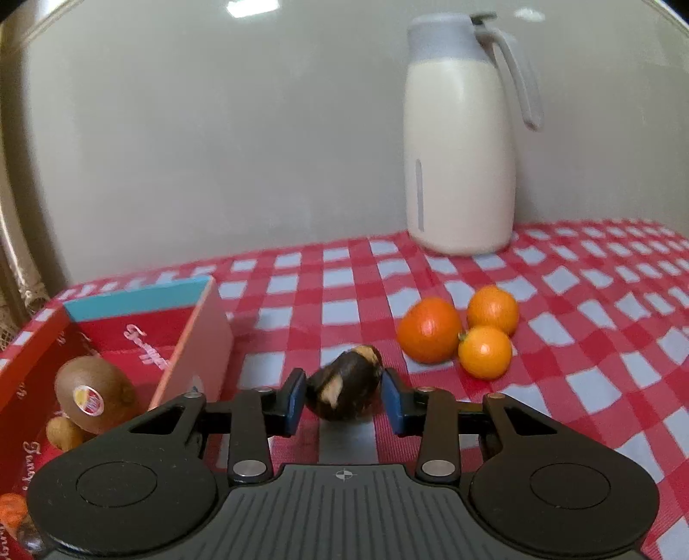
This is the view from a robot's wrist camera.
Question: How far away does the checked tablecloth located at x=345, y=276 sit from the point where this was shot (centimeters)? Roughly is fine.
Answer: That's 32cm.

Question: Please report how much more distance separates the camera from the red box located at x=142, y=345 than from pixel x=497, y=350. [centimeters] Roughly is fine.
Answer: Depth difference is 7cm.

Question: How far off is pixel x=359, y=265 from whoever took this picture (centimeters)? Roughly is fine.
Answer: Approximately 34cm.

Question: What is the range offset of pixel x=390, y=163 behind pixel x=431, y=354 (centimeters)? Roughly is fine.
Answer: Pixel x=390, y=163 sits 22cm further back.

Question: How far is pixel x=135, y=240 from where the picture was taken (centimeters)? Roughly is fine.
Answer: Pixel x=135, y=240 sits about 44cm away.

